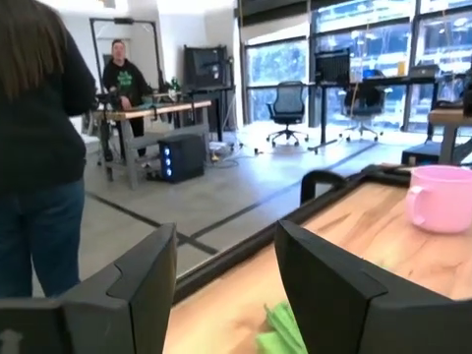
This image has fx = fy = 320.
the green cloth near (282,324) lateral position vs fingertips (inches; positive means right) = +3.1
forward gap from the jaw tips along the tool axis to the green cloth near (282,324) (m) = 0.154
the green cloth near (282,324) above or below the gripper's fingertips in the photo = below
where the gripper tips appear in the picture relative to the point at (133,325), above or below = above
